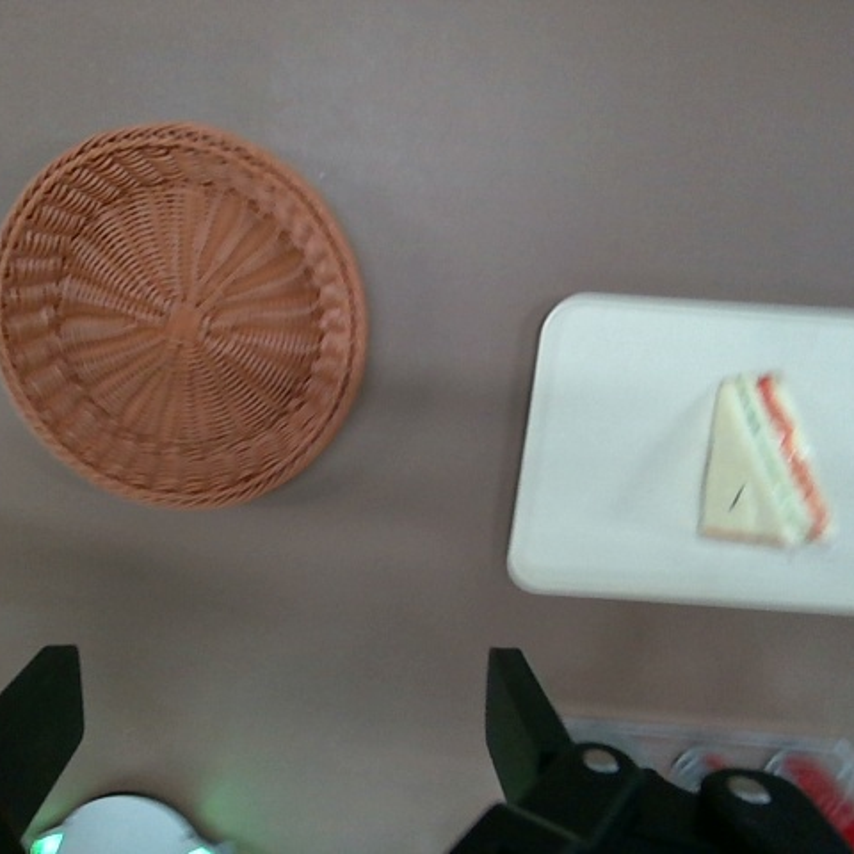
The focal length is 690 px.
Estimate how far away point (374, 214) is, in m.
0.55
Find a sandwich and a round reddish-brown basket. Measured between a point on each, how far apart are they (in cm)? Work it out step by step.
Sandwich: pixel (769, 463), depth ~ 53.3 cm
Round reddish-brown basket: pixel (180, 314), depth ~ 56.1 cm
Offset across the image ~ 47.9 cm
Depth offset = 56.1 - 53.3 = 2.8 cm
Total distance = sqrt(offset across the image**2 + depth offset**2) = sqrt(47.9**2 + 2.8**2) = 48.0 cm
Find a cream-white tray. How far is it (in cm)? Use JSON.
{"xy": [620, 445], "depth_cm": 59.4}
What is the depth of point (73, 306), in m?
0.56
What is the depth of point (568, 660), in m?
0.66
